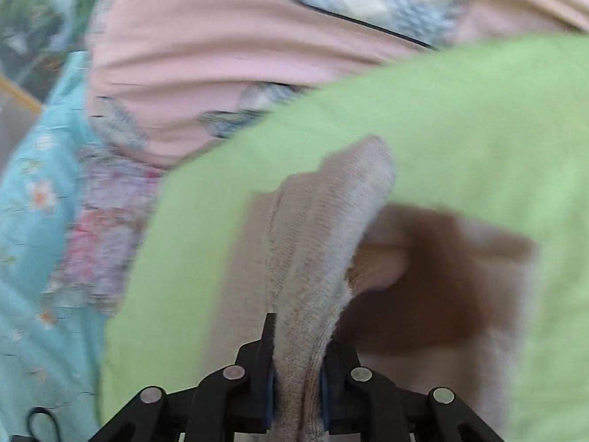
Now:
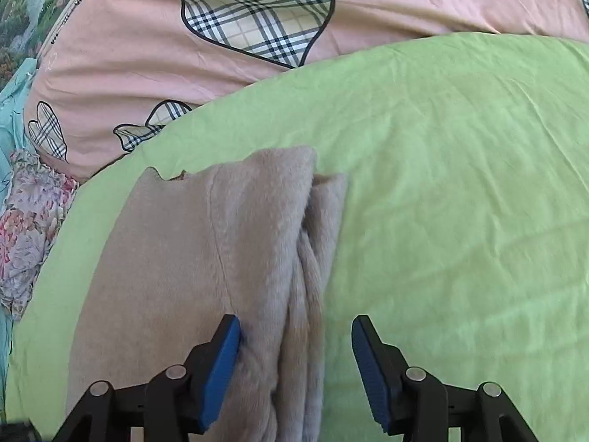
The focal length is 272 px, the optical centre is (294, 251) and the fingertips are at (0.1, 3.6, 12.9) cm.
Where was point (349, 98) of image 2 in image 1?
[520, 104]
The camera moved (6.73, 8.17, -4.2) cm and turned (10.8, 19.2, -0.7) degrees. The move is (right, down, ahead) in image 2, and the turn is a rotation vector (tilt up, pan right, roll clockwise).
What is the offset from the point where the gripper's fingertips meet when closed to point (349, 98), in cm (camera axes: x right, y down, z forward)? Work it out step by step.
In image 1: (520, 104)
Lens distortion: too large to triangulate
Depth by eye ≈ 25.1 cm
Right of the camera ≈ 5.8 cm
Down from the camera ≈ -16.2 cm
From the fingertips = (right, down, depth) - fingertips = (5.8, -16.2, 25.1) - (0.1, 3.6, 12.9) = (5.7, -19.8, 12.2) cm
Between the fingers? no
